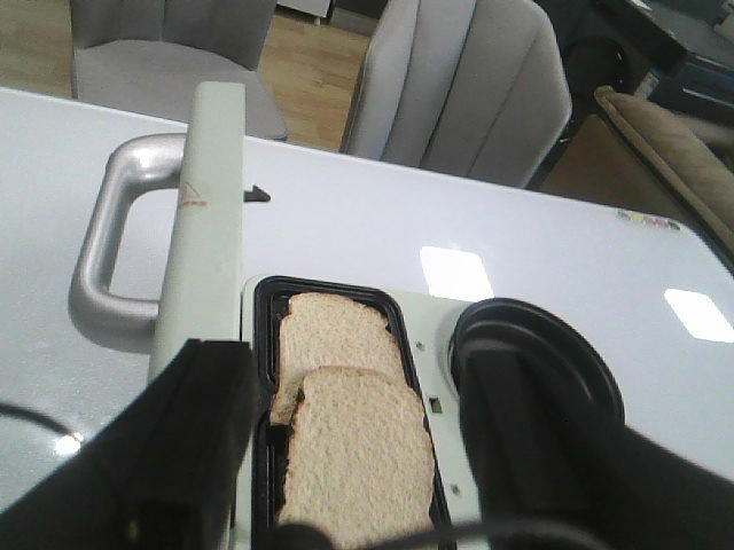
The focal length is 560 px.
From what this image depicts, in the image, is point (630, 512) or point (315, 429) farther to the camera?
point (315, 429)

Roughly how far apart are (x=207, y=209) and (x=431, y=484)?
244 mm

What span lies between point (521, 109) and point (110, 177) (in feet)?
3.636

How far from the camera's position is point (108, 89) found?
1.250 m

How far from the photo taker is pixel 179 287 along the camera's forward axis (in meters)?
0.228

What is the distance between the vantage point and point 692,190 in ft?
4.902

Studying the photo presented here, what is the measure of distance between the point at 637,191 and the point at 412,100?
2.586 feet

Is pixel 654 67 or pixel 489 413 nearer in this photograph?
pixel 489 413

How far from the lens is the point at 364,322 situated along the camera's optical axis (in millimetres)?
487

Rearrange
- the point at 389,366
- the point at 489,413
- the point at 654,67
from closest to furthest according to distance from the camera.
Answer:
the point at 489,413, the point at 389,366, the point at 654,67

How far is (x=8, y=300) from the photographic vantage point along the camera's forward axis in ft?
1.526

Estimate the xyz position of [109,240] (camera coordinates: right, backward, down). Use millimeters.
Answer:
(-118, -259, -4)

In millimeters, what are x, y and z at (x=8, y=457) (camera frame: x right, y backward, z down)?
(-243, -382, 141)

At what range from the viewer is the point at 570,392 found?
0.094 metres

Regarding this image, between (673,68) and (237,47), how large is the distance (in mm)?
1417

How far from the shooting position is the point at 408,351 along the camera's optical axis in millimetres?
493

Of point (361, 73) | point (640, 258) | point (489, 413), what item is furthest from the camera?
point (361, 73)

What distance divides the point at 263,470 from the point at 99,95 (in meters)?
1.100

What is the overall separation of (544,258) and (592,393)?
0.291 metres

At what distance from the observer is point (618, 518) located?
2.76 inches

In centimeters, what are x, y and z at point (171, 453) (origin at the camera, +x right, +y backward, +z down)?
(-2.7, -7.7, 2.8)

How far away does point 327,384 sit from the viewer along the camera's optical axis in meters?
0.403

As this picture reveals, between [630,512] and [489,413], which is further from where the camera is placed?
[489,413]
